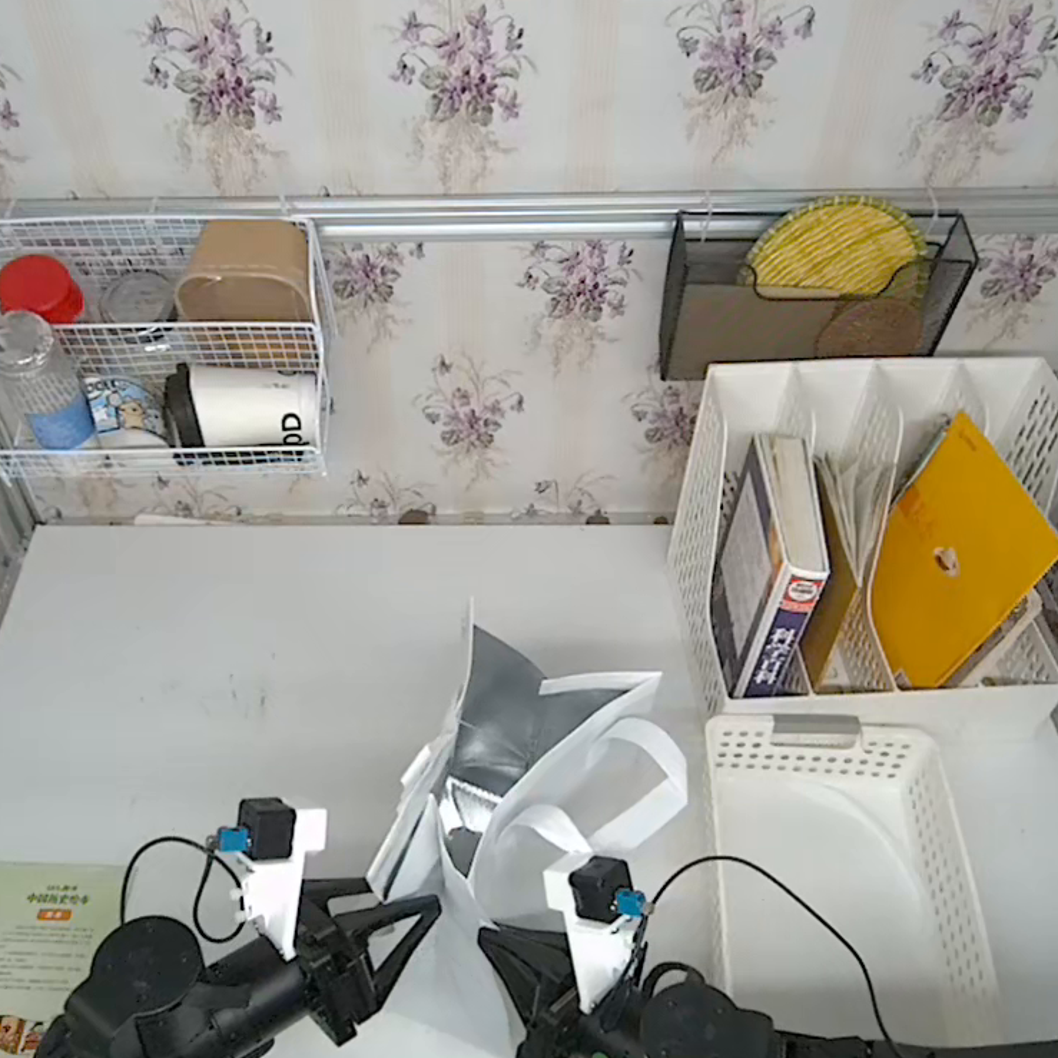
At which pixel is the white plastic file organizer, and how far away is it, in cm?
(858, 541), 89.4 cm
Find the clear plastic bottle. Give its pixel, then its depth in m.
(37, 395), 0.928 m
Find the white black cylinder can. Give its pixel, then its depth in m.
(232, 405), 0.951 m
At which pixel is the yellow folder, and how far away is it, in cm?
(964, 546), 98.8 cm
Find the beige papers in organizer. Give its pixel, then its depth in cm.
(859, 494), 93.0 cm
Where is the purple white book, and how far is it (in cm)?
(765, 594), 89.0 cm
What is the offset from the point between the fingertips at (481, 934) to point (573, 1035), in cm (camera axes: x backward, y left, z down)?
7.7, -5.8, 4.0
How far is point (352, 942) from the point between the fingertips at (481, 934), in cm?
13.2
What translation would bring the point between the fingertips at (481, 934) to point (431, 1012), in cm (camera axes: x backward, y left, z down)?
-11.2, 4.1, 9.7
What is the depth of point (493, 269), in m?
1.04
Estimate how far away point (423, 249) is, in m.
1.03
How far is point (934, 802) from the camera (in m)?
0.93
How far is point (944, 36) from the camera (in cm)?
88.0
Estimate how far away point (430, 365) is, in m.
1.12
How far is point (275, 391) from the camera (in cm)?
94.5
